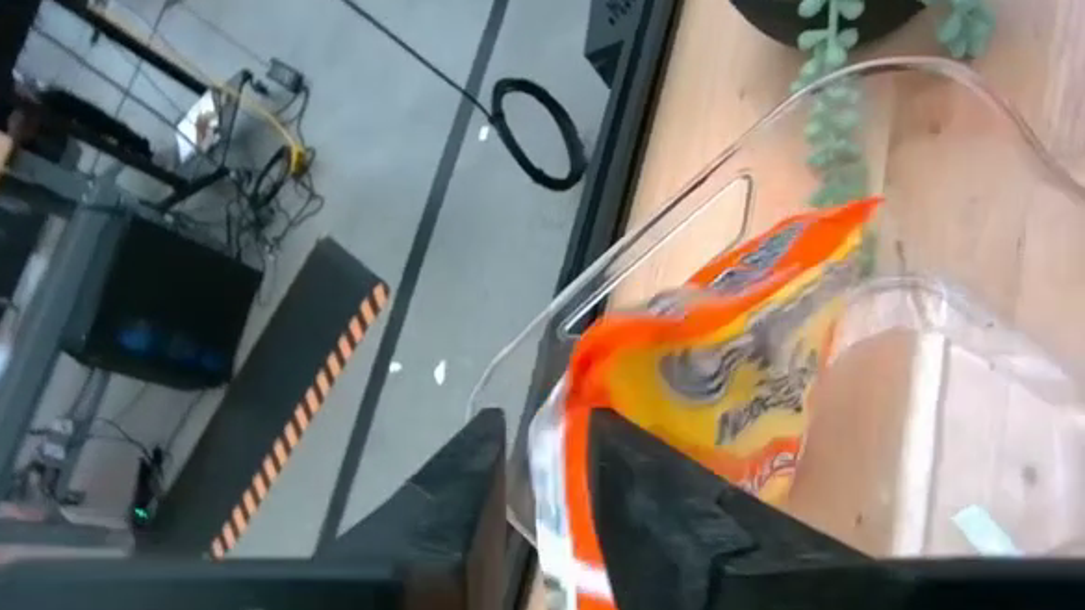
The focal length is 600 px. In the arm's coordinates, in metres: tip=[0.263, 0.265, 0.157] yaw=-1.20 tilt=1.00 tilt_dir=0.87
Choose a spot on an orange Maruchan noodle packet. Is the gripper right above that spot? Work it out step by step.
Orange Maruchan noodle packet: at (742, 353)
Spot straight below the gripper: (783, 549)
Offset right in the image ≈ 0.030 m (measured parallel to the ground, though from here the point appears left of the landing spot)
Offset up in the image ≈ 0.022 m
Image right, in the arm's axes = (cos(yaw), sin(yaw)) = (cos(-1.20), sin(-1.20)) = (0.362, -0.932)
Image up, in the arm's axes = (-sin(yaw), cos(yaw)) = (0.932, 0.362)
Move = offset right × image right + offset up × image up = 0.030 × (0.362, -0.932) + 0.022 × (0.932, 0.362) = (0.031, -0.020) m
New position = tip + move = (0.263, 0.265) + (0.031, -0.020) = (0.294, 0.245) m
Length of the move = √(0.031² + (-0.020)²) = 0.037 m
Lined up (within 0.02 m)? 0.037 ≥ 0.02, so no
